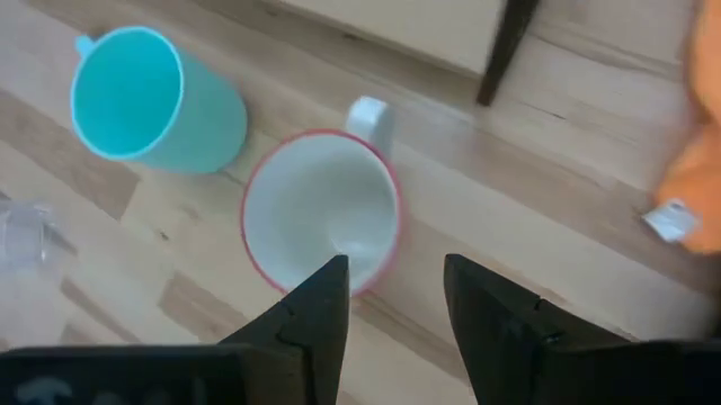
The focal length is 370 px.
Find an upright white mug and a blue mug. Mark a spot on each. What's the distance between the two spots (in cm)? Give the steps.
Upright white mug: at (321, 214), depth ≈ 19.6 cm
Blue mug: at (152, 101), depth ≈ 27.9 cm
Gap in the image plane ≈ 16.2 cm
Depth gap = 27.9 - 19.6 = 8.3 cm
Straight-line distance = √(gap in the image plane² + depth gap²) = √(16.2² + 8.3²) = 18.2 cm
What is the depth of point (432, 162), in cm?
27.2
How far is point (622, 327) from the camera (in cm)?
23.6
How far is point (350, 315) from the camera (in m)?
0.278
